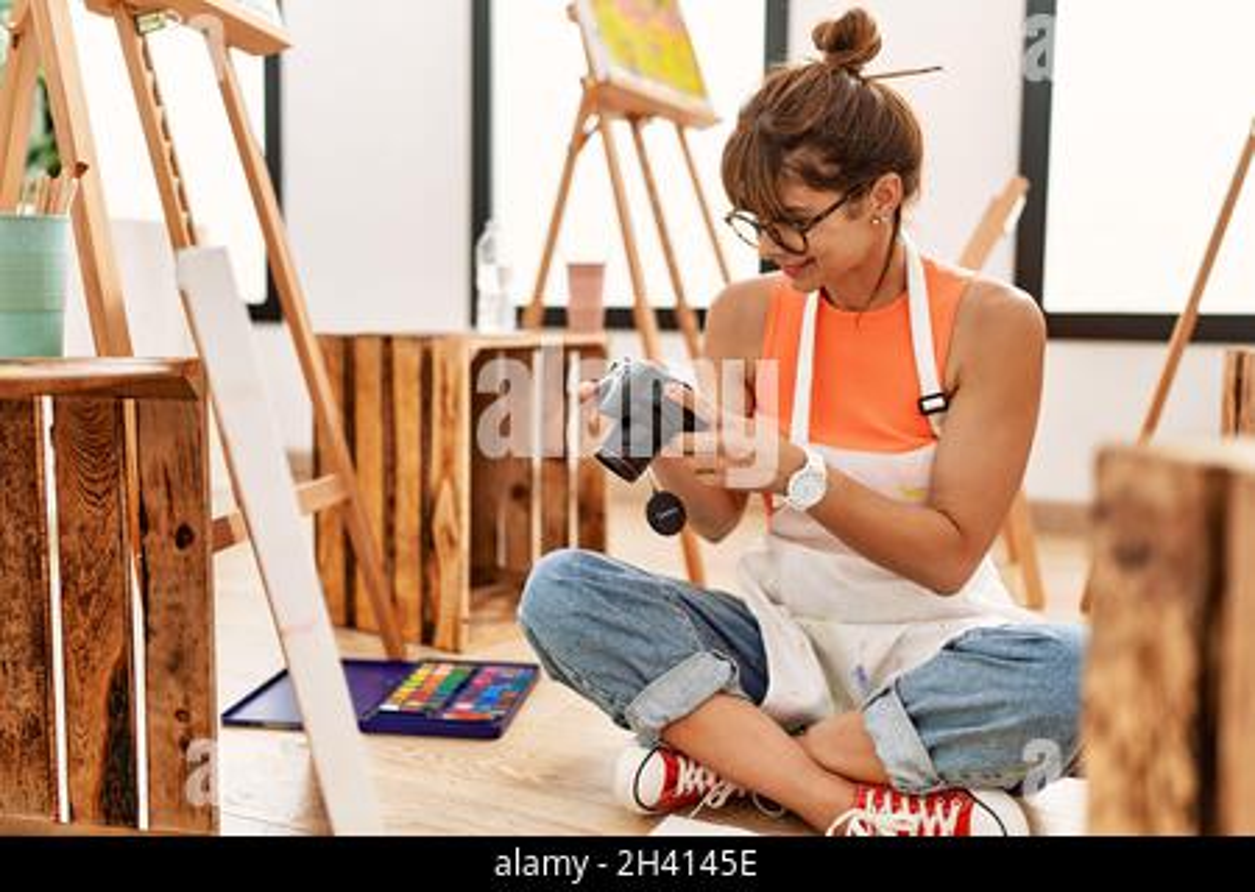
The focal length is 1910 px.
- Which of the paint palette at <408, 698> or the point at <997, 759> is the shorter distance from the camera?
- The point at <997, 759>.
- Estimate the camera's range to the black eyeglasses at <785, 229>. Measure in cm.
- 234 centimetres.
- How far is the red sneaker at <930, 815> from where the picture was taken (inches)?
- 92 inches.
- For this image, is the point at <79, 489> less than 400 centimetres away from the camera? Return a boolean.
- True
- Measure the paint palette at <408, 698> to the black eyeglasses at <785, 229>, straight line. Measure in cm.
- 96 centimetres.
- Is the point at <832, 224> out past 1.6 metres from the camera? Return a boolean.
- True
